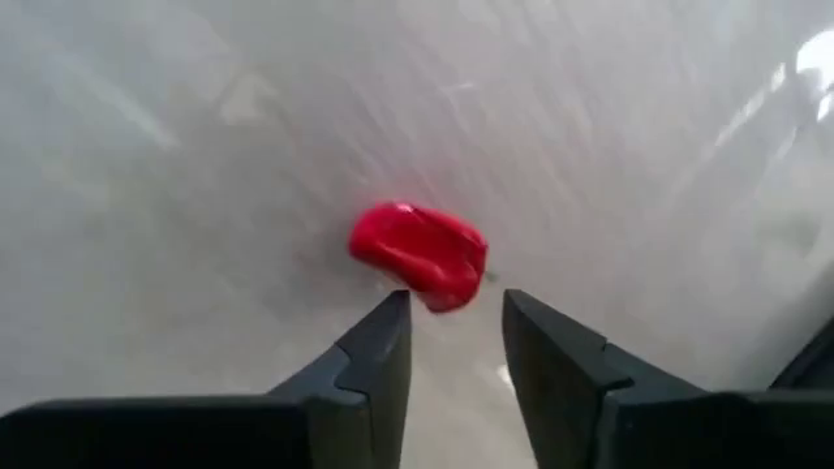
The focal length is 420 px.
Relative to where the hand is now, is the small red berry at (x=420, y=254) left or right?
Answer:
left
